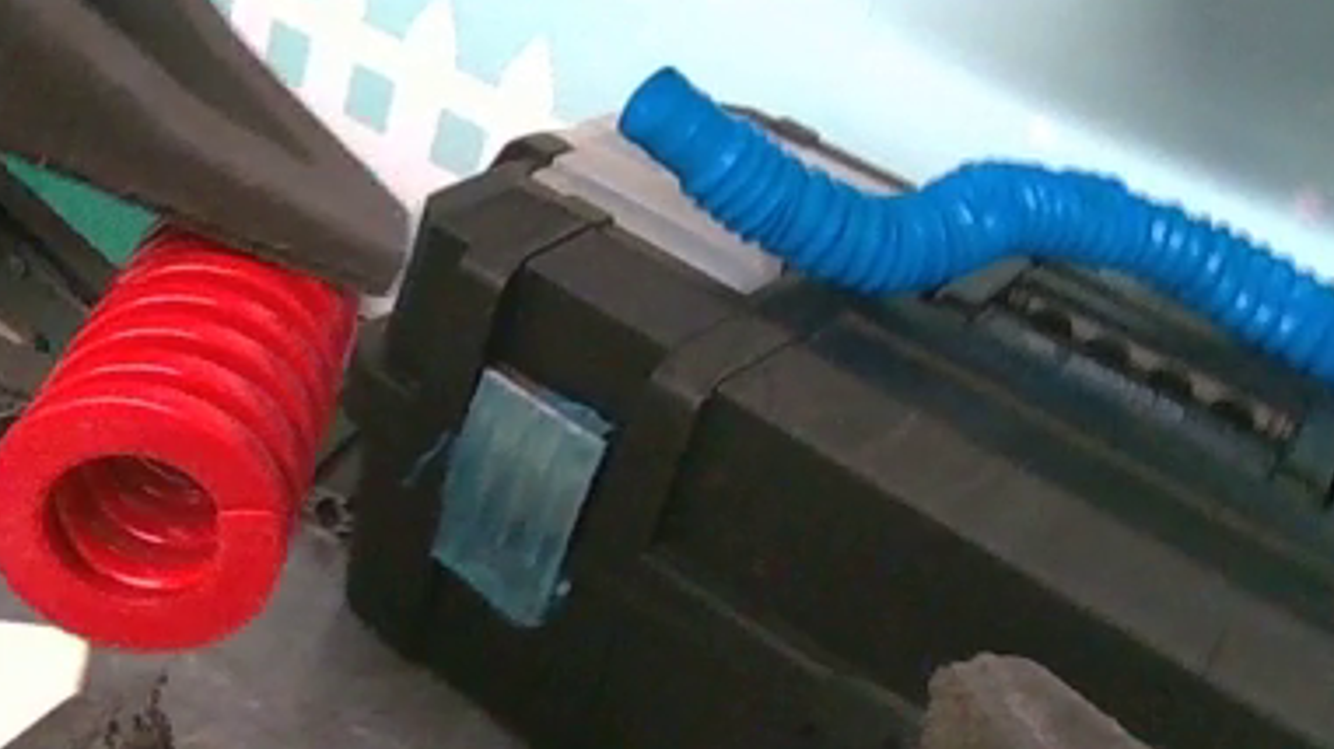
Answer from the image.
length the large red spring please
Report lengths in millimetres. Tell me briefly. I make the large red spring about 39 mm.
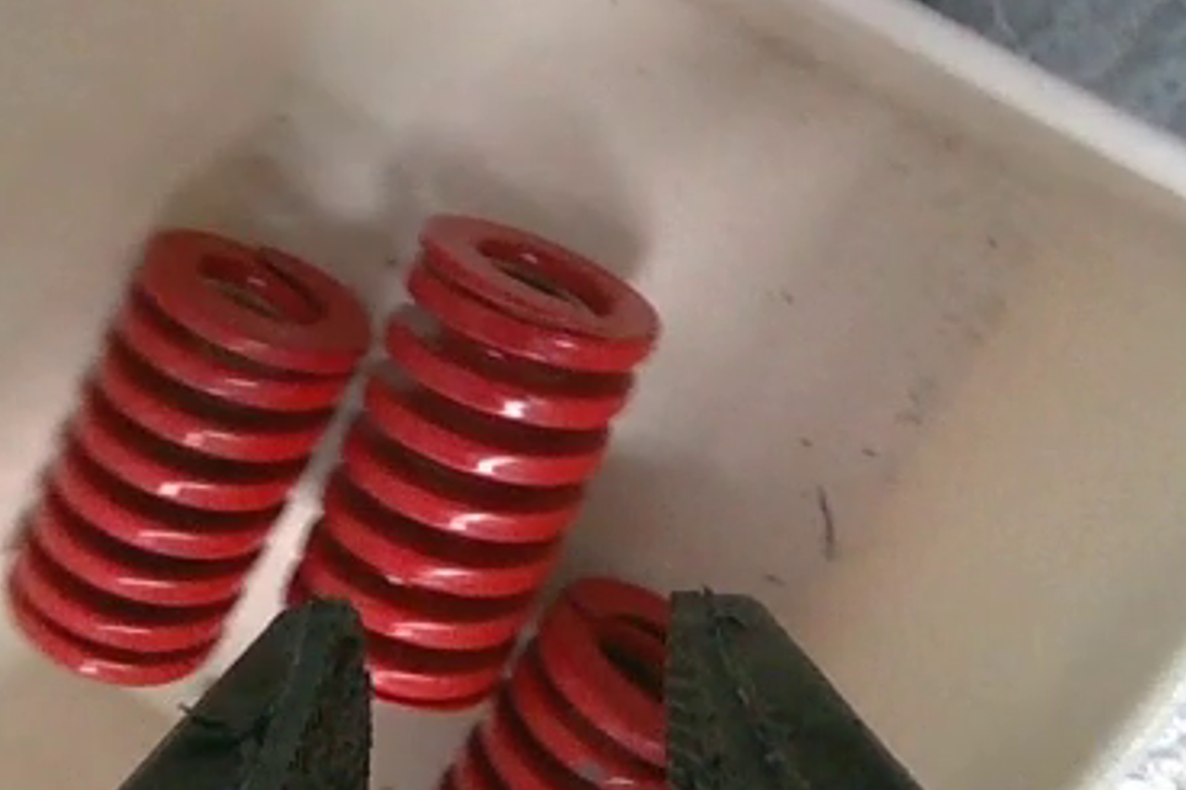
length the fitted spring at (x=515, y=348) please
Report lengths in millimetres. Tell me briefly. I make the fitted spring at (x=515, y=348) about 58 mm.
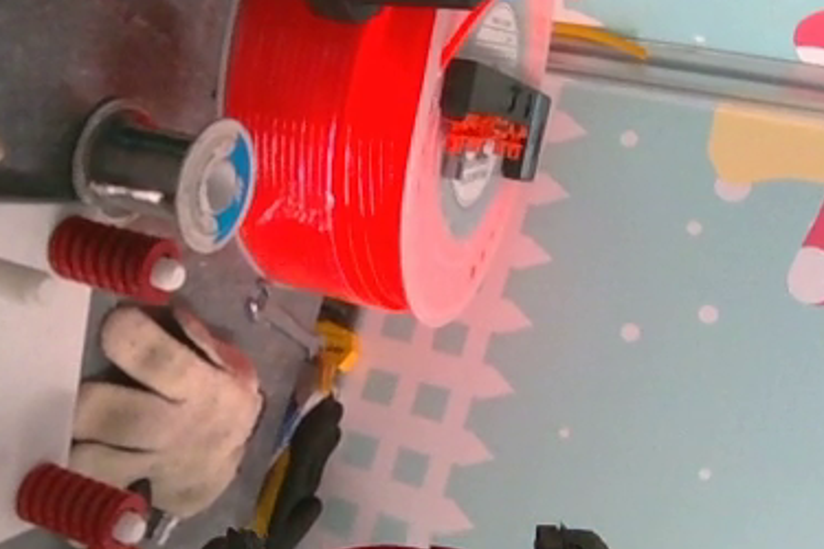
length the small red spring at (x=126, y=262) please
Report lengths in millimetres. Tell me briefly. I make the small red spring at (x=126, y=262) about 62 mm.
